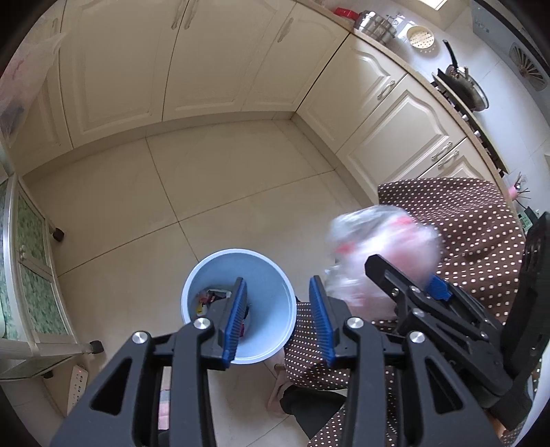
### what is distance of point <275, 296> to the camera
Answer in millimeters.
511 millimeters

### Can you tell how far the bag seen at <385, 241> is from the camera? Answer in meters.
0.151 meters

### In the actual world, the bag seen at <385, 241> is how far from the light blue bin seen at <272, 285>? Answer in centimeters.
39.5 centimeters

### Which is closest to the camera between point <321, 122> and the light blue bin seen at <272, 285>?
the light blue bin seen at <272, 285>

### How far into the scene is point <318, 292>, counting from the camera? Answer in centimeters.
10.7 centimeters

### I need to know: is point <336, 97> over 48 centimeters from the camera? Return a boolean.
true

